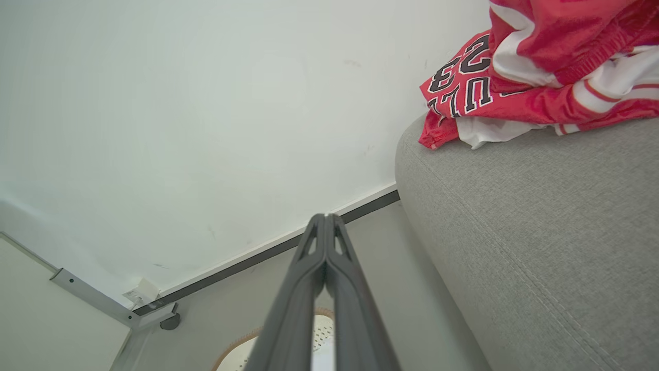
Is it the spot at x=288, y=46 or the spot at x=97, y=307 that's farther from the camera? the spot at x=97, y=307
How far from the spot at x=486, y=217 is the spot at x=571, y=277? 8.7 cm
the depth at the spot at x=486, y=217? 24.6 cm
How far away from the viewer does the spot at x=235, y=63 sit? 57.8 cm
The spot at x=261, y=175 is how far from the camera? 74.0 cm
